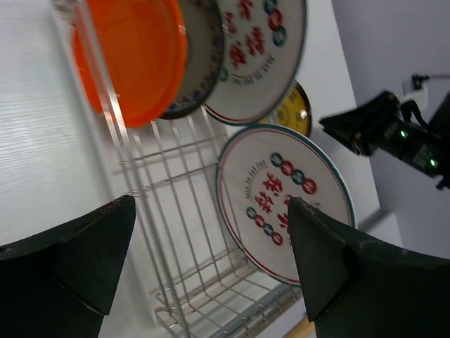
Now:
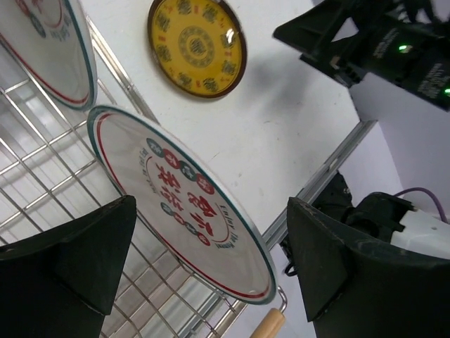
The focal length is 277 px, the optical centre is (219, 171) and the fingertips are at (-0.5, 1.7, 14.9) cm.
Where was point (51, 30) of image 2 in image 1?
[236, 78]
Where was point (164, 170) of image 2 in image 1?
[273, 177]
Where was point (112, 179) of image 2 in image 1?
[212, 183]
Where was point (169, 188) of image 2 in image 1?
[267, 193]
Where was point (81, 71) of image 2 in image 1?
[260, 102]
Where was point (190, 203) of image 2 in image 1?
[283, 204]
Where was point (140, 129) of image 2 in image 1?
[279, 143]
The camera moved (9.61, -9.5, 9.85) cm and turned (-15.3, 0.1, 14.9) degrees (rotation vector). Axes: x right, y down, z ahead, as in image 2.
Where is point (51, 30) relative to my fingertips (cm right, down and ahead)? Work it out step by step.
In image 1: (236, 78)
Lens distortion: small
Without the rotation = (236, 78) rotated by (15.3, -0.1, -14.9) degrees = (199, -15)
Parallax in x = 199 - 51 = 148 px
Pixels from centre = 199 - 219 = -20 px
Depth = (focal length * move right - pixels from centre * move ahead) / parallax = (277 * 9.61 - (-20) * 9.85) / 148 = (2661.97 - (-197)) / 148 = 2858.97 / 148 = 19.3 cm
Right of the camera: about -11.9 cm
Down from the camera: about -10.0 cm
Offset = (right, down, depth) - fingertips = (-11.9, -10.0, 19.3) - (-0.5, 1.7, 14.9) = (-11.4, -11.7, 4.4) cm
If I closed now, would that point be between the fingertips? no
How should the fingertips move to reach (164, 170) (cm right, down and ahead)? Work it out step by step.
In image 1: (273, 177)
Lens distortion: small
Without the rotation = (273, 177) rotated by (15.3, -0.1, -14.9) degrees = (264, 88)
Parallax in x = 264 - 164 = 100 px
Pixels from centre = 264 - 219 = 45 px
Depth = (focal length * move right - pixels from centre * move ahead) / parallax = (277 * 9.61 - 45 * 9.85) / 100 = (2661.97 - 443.25) / 100 = 2218.72 / 100 = 22.2 cm
Right of the camera = (x - centre x) * depth / focal length = (164 - 219) * 22.2 / 277 = -4.4 cm
Down from the camera = (y - centre y) * depth / focal length = (170 - 171) * 22.2 / 277 = -0.1 cm
Offset = (right, down, depth) - fingertips = (-4.4, -0.1, 22.2) - (-0.5, 1.7, 14.9) = (-3.9, -1.8, 7.3) cm
If I closed now, would that point be between the fingertips? no
